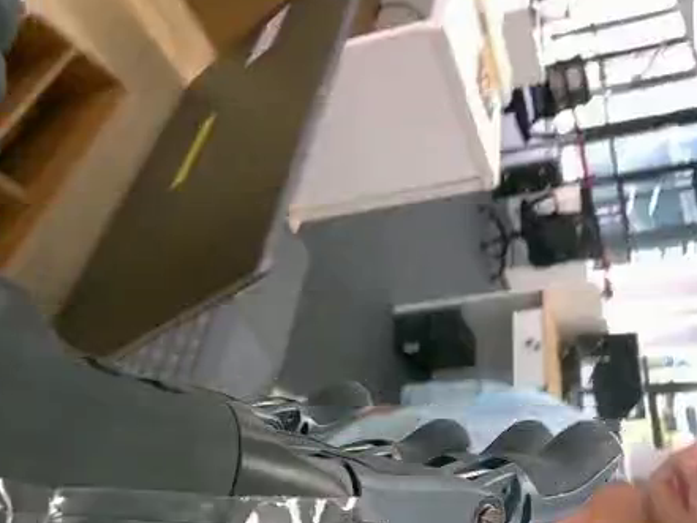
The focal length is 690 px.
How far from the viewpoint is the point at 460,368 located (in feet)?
9.700

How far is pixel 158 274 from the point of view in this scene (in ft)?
1.242

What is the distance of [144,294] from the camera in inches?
14.85

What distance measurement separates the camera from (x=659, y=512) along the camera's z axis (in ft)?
2.336

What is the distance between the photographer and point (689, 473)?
2.294ft

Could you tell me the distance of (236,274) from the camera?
0.305 metres

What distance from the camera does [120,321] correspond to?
38.1 cm
